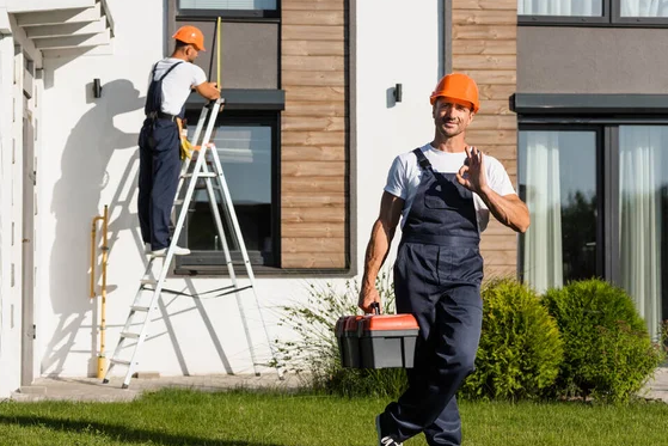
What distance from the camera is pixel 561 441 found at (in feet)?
32.2

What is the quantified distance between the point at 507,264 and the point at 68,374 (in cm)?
396

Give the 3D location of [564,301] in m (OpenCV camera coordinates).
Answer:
(1.69, 0.58, 12.82)

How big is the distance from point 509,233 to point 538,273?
0.71 meters

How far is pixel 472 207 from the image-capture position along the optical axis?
8.40 m

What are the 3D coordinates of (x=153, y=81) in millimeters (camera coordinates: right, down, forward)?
(-1433, -1120, 13883)

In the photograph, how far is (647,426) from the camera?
427 inches

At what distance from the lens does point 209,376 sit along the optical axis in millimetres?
14947

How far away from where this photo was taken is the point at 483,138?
1550 centimetres

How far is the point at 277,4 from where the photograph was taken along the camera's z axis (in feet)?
50.5

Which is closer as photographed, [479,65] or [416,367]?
[416,367]

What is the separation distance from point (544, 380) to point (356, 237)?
3.54 meters

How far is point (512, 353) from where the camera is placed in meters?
12.1

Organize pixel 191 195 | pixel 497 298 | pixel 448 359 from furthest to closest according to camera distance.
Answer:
pixel 191 195
pixel 497 298
pixel 448 359

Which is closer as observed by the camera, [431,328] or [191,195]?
[431,328]

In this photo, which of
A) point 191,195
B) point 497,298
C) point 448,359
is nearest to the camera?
point 448,359

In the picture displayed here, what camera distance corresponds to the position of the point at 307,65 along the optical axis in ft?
50.2

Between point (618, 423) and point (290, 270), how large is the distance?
487 cm

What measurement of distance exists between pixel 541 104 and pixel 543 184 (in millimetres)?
941

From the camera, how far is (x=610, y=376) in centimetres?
1209

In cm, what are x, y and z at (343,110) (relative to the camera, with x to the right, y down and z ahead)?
(8, -99, 1535)

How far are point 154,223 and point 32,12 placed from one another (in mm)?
2032

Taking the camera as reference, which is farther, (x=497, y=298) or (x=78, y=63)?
(x=78, y=63)
